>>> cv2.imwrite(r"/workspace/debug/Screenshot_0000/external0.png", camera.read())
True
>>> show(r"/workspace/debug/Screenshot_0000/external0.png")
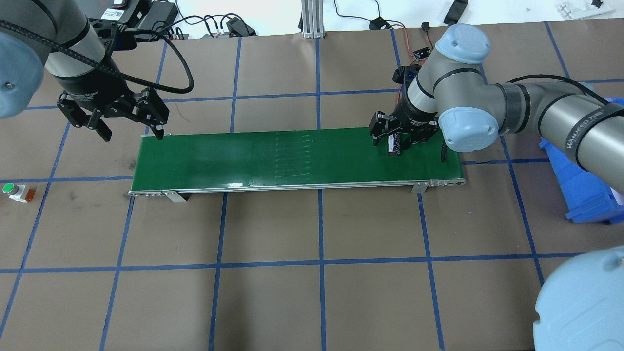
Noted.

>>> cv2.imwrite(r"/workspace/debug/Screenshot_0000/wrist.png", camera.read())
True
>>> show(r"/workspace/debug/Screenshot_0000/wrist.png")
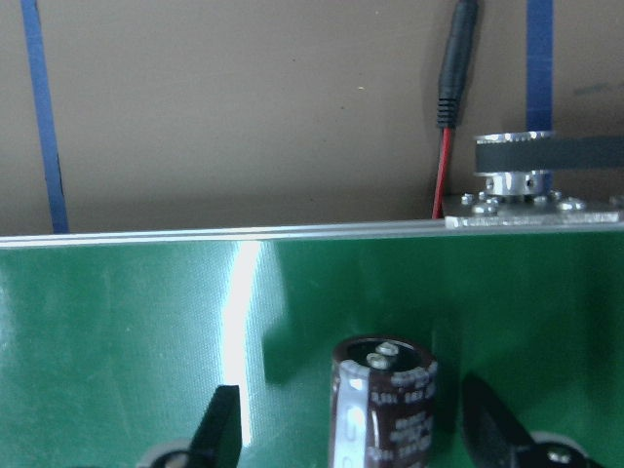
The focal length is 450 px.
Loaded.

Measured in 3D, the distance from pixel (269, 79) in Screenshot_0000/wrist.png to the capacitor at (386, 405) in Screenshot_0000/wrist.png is 6.0 inches.
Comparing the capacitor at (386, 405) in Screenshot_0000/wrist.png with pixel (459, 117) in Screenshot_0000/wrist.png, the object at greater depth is pixel (459, 117) in Screenshot_0000/wrist.png.
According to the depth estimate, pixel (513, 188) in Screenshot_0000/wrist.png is 6.1 inches from the camera.
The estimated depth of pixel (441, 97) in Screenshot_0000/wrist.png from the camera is 7.4 inches.
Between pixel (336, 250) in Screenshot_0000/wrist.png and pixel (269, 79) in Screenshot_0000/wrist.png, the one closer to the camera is pixel (336, 250) in Screenshot_0000/wrist.png.
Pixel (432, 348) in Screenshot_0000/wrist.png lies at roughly 5.7 inches from the camera.
